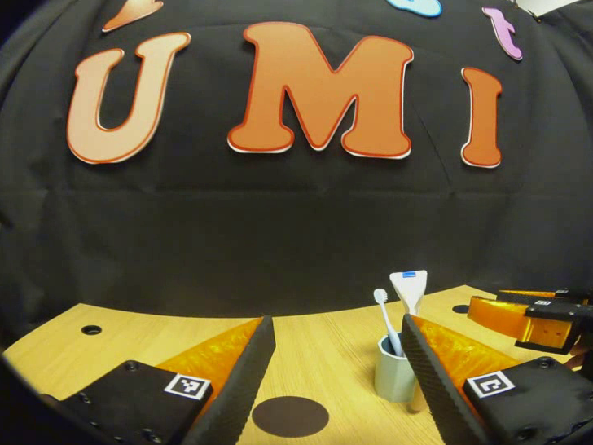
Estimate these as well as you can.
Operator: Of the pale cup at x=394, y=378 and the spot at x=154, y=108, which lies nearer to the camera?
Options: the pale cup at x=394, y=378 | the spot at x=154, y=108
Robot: the pale cup at x=394, y=378
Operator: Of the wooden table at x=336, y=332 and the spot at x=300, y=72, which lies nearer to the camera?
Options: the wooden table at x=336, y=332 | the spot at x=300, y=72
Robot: the spot at x=300, y=72
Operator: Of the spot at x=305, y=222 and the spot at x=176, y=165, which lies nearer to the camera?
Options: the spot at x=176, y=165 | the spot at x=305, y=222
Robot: the spot at x=176, y=165
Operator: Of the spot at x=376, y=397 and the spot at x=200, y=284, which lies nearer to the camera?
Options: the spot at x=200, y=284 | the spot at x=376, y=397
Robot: the spot at x=376, y=397
